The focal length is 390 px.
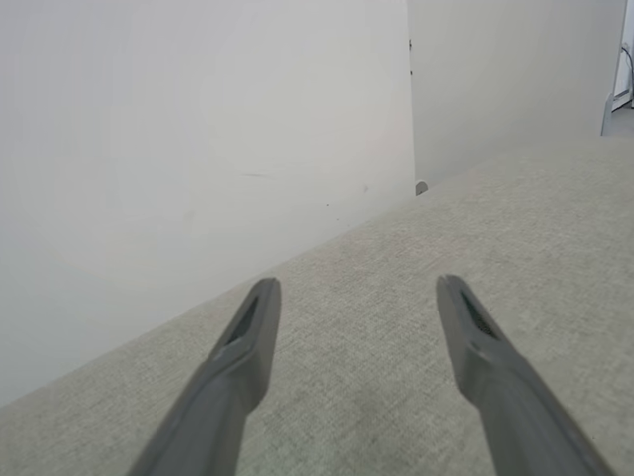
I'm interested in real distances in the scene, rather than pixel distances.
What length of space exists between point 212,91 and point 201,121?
0.098 feet

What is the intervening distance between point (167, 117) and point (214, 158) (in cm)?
5.6

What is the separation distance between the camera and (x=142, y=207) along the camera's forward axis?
369 millimetres

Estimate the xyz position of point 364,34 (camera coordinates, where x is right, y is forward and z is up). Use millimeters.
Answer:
(58, 467, 247)

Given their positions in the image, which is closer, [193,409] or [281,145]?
[193,409]

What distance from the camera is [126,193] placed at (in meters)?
0.358

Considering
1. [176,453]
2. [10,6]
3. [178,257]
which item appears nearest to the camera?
[176,453]

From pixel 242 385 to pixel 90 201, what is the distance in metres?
0.318

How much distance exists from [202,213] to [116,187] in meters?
0.079

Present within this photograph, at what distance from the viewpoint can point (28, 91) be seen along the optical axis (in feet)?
0.984

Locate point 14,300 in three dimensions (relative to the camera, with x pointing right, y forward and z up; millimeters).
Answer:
(-236, 329, -48)

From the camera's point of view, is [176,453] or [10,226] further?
[10,226]

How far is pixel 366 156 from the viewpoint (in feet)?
1.703

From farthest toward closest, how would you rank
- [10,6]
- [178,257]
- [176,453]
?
[178,257], [10,6], [176,453]

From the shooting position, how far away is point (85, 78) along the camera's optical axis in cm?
31.7

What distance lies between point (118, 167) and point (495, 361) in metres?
0.352

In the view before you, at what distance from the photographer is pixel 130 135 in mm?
348

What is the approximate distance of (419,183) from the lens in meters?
0.601

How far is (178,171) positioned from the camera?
380 millimetres

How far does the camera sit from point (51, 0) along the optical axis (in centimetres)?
29.0

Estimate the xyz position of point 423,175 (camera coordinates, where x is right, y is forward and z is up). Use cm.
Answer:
(17.0, 60.7, 9.9)

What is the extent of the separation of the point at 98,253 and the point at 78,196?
2.02 inches

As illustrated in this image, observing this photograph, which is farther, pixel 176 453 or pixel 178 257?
pixel 178 257
